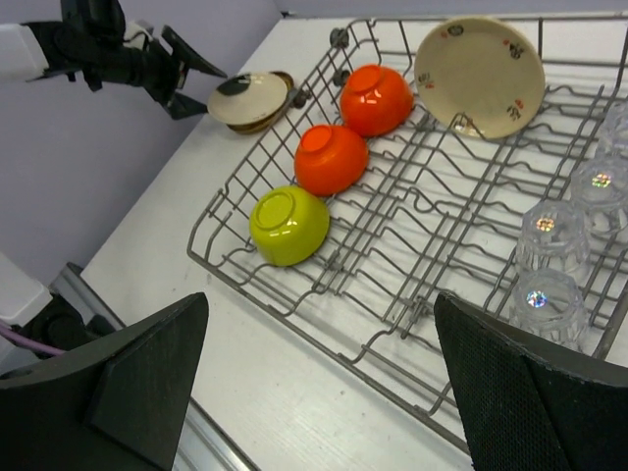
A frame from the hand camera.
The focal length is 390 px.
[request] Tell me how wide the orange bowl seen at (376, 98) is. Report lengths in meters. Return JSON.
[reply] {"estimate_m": 0.101}
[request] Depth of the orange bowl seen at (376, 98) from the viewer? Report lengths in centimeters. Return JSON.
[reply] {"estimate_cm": 52.6}
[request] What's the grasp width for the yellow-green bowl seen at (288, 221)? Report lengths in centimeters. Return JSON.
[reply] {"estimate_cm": 10.2}
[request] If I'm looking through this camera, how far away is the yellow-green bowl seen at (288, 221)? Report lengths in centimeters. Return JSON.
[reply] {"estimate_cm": 48.3}
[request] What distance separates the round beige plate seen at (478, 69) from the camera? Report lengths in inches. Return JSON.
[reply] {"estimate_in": 17.1}
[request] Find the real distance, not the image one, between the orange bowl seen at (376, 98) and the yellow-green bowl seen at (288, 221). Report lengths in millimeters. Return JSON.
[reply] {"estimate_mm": 210}
